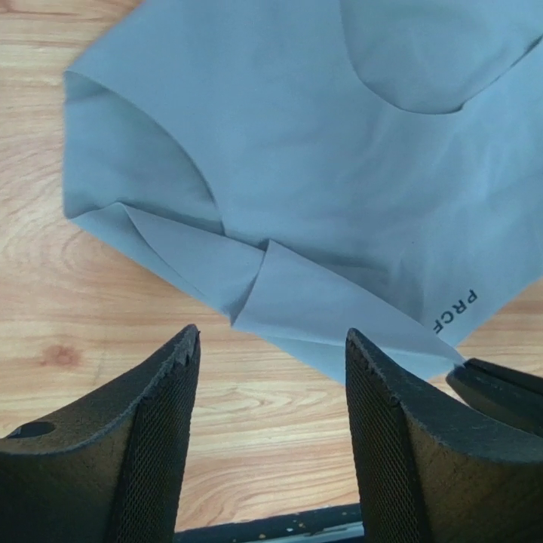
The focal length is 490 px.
Robot, how far are your fingertips from the grey underwear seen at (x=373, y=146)? Report lengths in centimeters. Reply in plain English. roughly 11.6 cm
